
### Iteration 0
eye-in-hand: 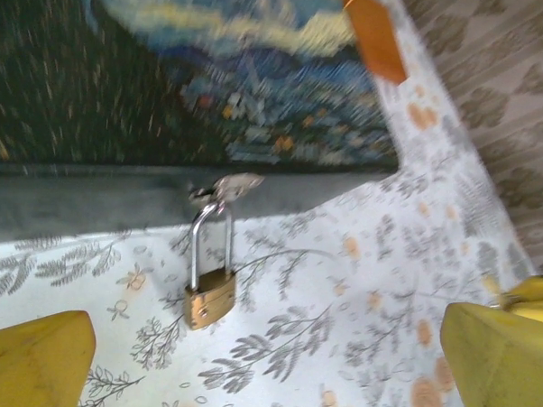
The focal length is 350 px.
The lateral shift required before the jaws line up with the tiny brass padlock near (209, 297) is 28 mm to the left.
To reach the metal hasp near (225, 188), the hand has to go left.
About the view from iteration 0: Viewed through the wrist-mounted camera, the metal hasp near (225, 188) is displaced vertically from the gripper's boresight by 10 mm up.

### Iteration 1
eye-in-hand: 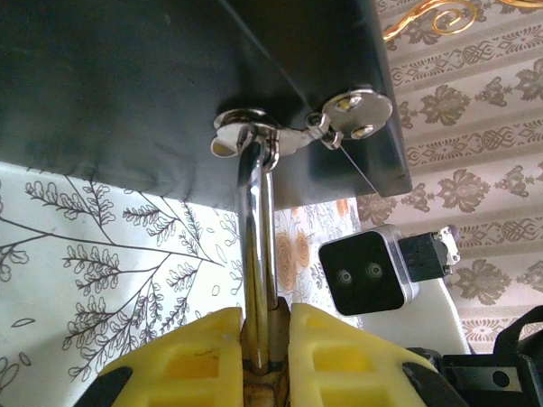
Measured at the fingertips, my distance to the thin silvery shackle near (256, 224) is 42 mm.

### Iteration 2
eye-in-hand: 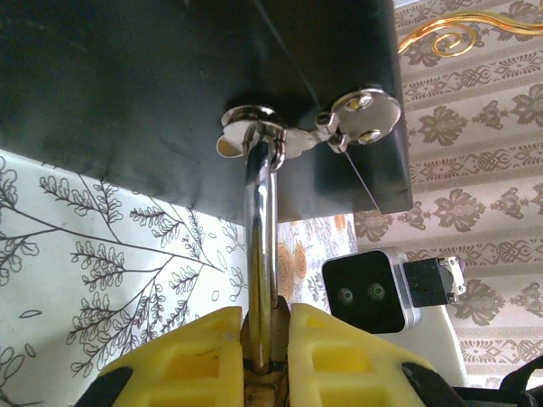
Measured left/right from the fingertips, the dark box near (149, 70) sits 19 mm to the left.

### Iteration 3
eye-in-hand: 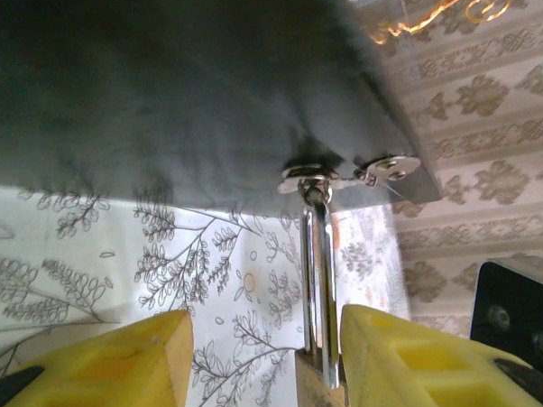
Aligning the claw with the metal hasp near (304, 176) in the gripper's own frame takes 11 mm to the right and 31 mm up.

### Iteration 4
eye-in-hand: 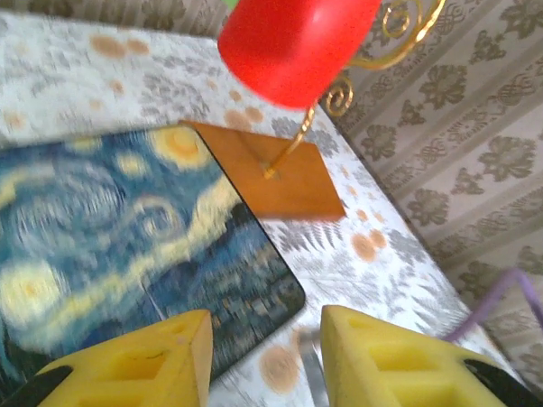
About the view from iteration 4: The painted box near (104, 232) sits 147 mm from the gripper's fingertips.
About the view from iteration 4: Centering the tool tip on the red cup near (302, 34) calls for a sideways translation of 21 mm to the right.
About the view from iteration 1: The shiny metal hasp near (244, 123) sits 55 mm from the gripper's fingertips.
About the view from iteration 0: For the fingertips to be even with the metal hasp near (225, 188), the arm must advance 65 mm.
